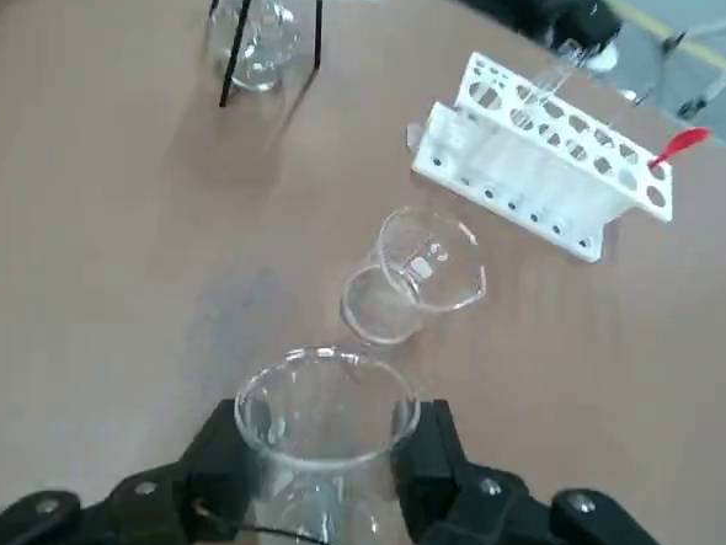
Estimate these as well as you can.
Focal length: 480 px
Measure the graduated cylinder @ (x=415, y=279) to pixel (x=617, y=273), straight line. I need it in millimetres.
I get 243 mm.
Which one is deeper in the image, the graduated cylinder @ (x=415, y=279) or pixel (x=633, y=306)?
The farther one is pixel (x=633, y=306).
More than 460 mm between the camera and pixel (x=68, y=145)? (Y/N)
N
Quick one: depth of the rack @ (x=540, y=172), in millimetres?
455 mm.
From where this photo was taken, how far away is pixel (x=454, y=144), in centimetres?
Pixel (x=454, y=144) sits about 48.1 cm away.
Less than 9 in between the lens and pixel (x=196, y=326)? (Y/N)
N
